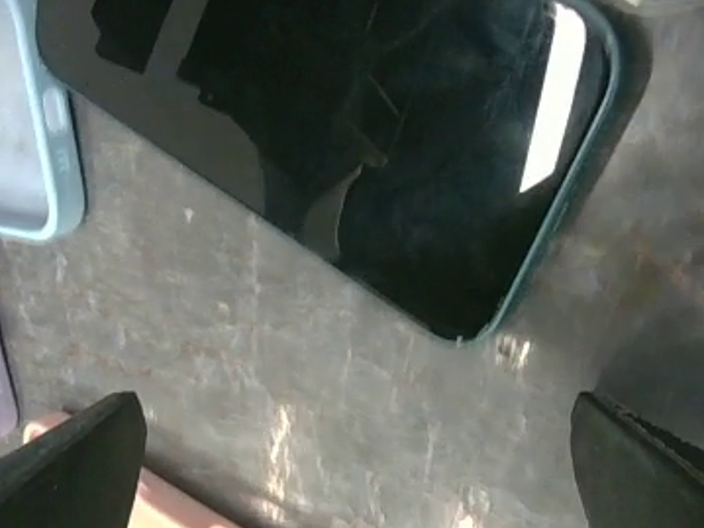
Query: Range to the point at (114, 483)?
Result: ~131 millimeters.
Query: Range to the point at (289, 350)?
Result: ~195 millimeters.
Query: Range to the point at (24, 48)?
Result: ~213 millimeters.
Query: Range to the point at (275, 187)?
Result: ~173 millimeters.
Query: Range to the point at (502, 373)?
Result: ~160 millimeters.
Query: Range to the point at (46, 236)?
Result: ~230 millimeters.
